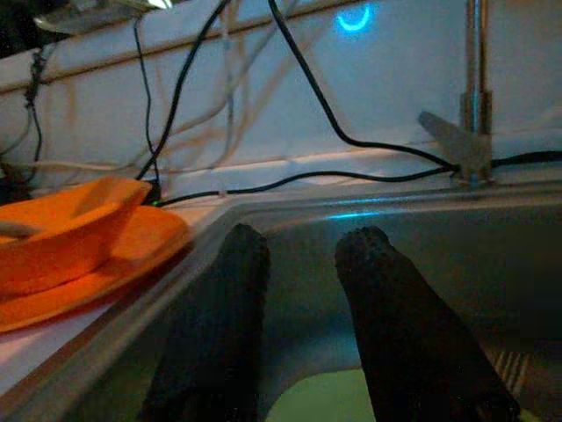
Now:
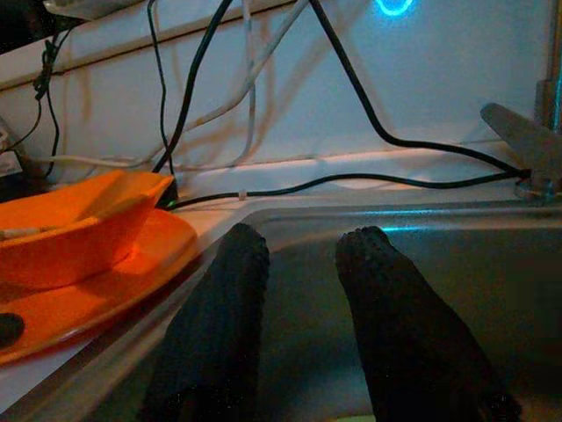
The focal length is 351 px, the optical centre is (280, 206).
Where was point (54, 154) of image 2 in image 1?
[36, 159]
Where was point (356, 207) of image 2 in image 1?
[323, 199]
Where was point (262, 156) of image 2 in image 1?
[239, 157]
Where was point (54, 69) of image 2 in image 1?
[41, 79]
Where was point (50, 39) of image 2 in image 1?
[37, 51]
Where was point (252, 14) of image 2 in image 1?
[229, 34]
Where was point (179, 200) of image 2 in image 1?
[163, 199]
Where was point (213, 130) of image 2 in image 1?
[194, 135]
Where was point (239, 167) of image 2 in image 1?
[218, 168]
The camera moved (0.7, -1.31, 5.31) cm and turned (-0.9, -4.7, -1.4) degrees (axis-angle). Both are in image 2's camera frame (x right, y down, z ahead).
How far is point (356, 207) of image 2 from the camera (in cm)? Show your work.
In image 1: (323, 199)
Lens distortion: small
Without the rotation = (323, 199) rotated by (0.9, 4.7, 1.4) degrees = (353, 195)
Disparity in y = 195 - 207 = -12 px
Pixels from centre = 195 - 206 = -11 px
Depth = (focal length * move down - pixels from centre * move ahead) / disparity = (351 * (-1.31) - (-11) * 5.31) / (-12) = (-459.81 - (-58.41)) / (-12) = -401.4 / (-12) = 33.4 cm
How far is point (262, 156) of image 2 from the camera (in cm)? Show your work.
In image 1: (239, 157)
Lens distortion: small
Without the rotation = (239, 157) rotated by (0.9, 4.7, 1.4) degrees = (269, 151)
Disparity in x = 269 - 262 = 7 px, too small to triangulate
Depth by eye ~ 42.7 cm
